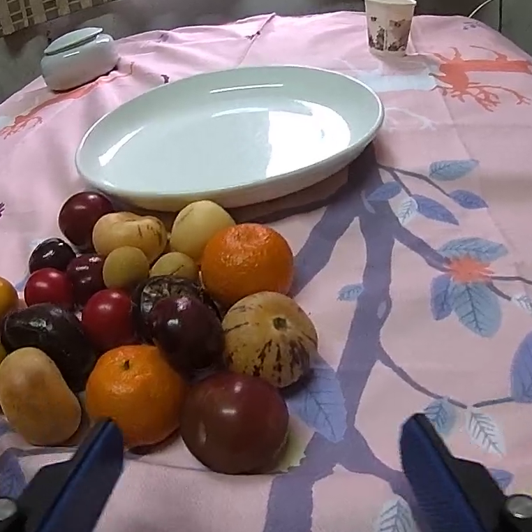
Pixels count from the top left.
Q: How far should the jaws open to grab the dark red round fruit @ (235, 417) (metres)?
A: 0.040
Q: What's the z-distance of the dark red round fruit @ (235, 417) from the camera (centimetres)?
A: 14.7
